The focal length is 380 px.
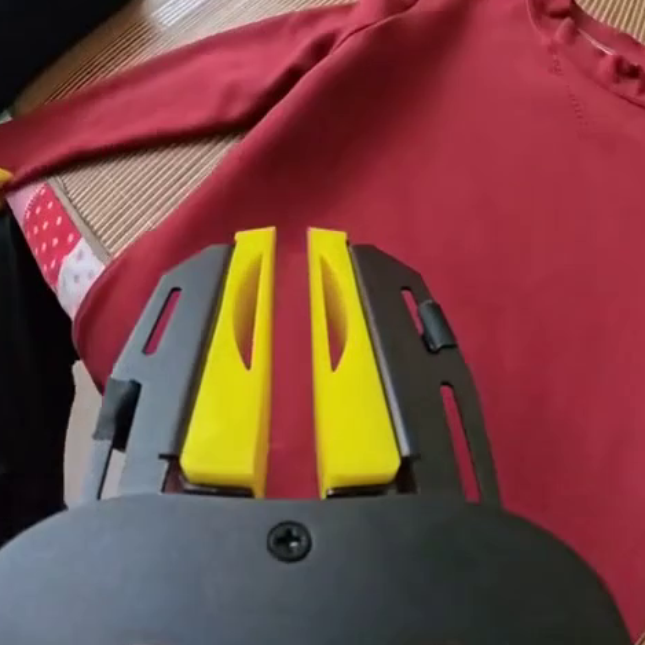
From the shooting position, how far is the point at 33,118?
1.182ft

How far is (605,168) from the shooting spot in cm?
22.8

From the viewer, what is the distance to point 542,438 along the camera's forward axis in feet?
0.68

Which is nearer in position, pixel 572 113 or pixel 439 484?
pixel 439 484

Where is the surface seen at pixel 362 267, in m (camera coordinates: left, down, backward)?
(-0.011, -0.014, -0.103)

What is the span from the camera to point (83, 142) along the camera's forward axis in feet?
1.06

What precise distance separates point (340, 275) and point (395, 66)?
0.841ft

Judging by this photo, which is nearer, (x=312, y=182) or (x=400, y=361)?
(x=400, y=361)

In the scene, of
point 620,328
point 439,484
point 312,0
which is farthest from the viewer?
point 312,0

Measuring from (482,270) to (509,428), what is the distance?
0.317 ft

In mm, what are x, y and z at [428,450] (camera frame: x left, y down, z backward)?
(-19, 24, -69)

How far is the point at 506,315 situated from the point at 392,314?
162 millimetres

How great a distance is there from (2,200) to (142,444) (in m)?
0.46

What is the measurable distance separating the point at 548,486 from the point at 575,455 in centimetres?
2.4

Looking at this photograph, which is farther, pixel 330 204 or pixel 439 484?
pixel 330 204

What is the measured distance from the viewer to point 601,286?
0.22 metres

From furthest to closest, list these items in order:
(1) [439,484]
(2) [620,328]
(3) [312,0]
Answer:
(3) [312,0], (2) [620,328], (1) [439,484]

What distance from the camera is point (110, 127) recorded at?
1.054ft

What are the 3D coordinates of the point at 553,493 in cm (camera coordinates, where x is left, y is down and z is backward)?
(-13.5, 10.5, -19.8)

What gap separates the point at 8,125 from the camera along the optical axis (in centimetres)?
36.6

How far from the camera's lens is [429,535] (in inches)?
2.06

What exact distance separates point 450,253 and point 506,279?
0.130 feet

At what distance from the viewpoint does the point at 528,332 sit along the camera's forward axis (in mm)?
219
